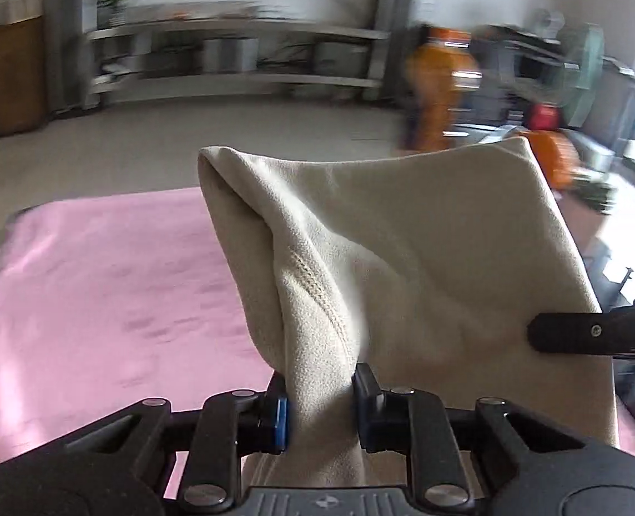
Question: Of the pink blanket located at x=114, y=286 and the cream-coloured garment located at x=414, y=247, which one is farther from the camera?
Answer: The pink blanket

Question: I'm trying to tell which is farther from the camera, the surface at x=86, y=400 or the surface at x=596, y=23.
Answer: The surface at x=596, y=23

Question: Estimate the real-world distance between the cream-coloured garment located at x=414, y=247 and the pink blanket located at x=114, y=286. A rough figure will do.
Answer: Approx. 38 cm

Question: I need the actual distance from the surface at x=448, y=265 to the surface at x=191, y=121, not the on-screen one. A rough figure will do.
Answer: Approx. 201 cm

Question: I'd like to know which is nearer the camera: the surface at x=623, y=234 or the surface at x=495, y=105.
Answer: The surface at x=623, y=234

